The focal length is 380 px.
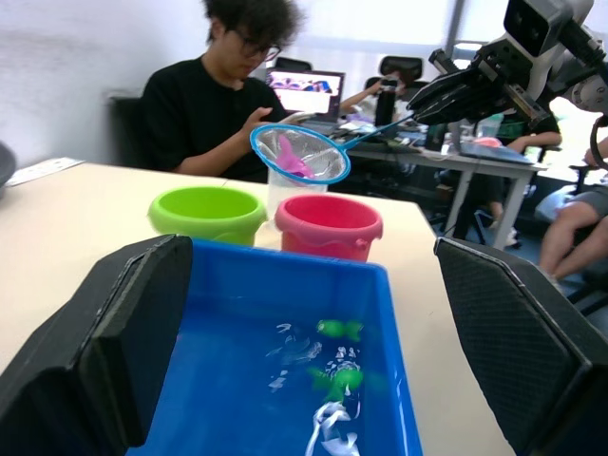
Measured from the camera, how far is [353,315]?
1.068 ft

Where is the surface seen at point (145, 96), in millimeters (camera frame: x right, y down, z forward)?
(-395, -332, 947)

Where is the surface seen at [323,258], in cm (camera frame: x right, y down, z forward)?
(1.9, 2.7, 31.8)

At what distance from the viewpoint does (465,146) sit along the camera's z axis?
4.504 feet

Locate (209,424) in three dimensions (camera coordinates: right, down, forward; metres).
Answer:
(-0.059, 0.127, 0.238)

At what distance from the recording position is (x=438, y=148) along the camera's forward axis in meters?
1.29

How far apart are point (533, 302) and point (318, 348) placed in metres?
0.26

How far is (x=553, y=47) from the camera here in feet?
0.97

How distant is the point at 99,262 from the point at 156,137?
38.53 inches

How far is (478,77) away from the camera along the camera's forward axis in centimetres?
32.9

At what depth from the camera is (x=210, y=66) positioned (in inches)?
39.02

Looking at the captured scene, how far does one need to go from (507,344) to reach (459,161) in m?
1.28

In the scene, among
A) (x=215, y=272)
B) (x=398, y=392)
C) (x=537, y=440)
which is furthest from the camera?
(x=215, y=272)

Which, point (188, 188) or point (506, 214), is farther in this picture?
point (506, 214)

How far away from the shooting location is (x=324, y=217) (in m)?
0.43

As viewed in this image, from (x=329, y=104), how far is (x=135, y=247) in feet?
4.87

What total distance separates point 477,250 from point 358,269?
0.769ft

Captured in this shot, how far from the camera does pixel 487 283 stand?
7.3 centimetres

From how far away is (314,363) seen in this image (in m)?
0.29

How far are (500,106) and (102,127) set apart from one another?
895mm

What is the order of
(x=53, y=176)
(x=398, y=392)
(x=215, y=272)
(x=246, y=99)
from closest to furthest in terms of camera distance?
(x=398, y=392), (x=215, y=272), (x=53, y=176), (x=246, y=99)

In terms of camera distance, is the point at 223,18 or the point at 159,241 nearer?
the point at 159,241
